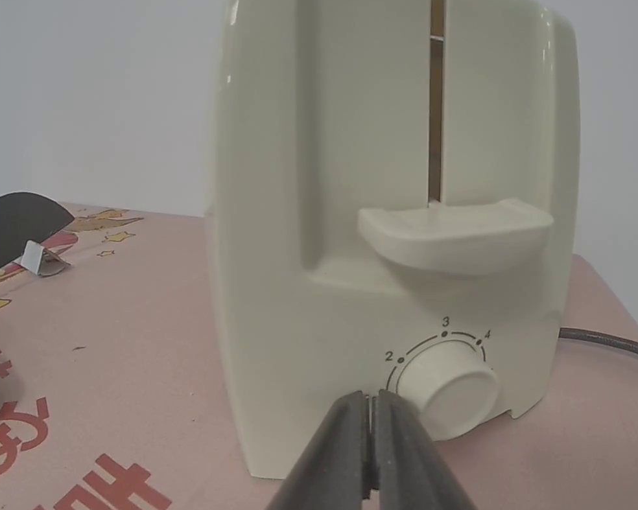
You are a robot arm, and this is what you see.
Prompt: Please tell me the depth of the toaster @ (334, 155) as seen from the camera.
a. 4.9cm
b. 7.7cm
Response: b

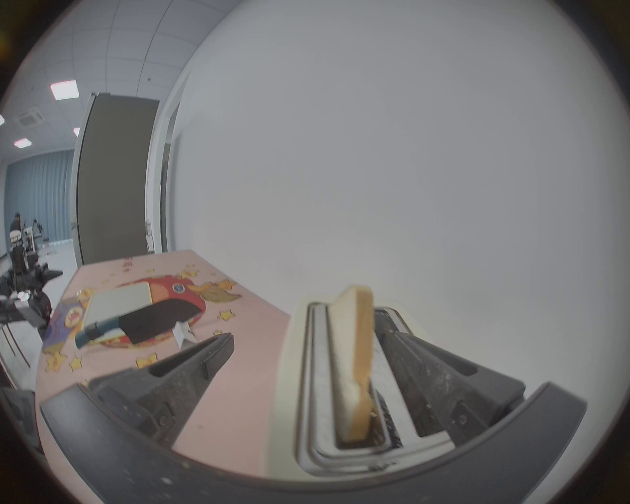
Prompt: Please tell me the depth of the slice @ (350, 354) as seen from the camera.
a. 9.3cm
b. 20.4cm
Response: a

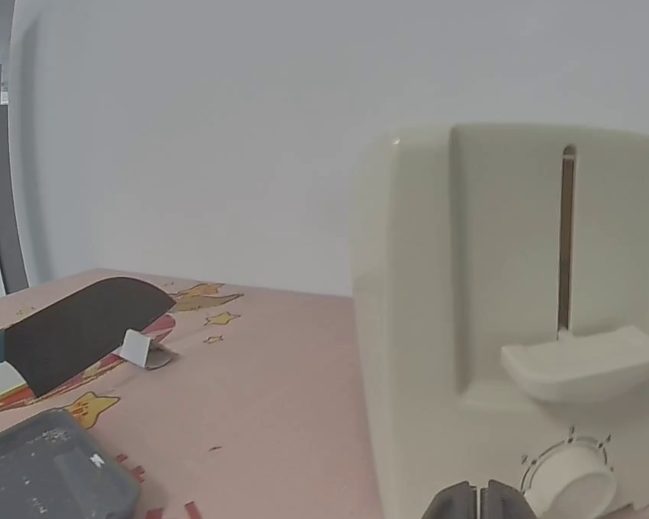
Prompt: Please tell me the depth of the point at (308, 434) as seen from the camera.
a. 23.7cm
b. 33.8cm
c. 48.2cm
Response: a

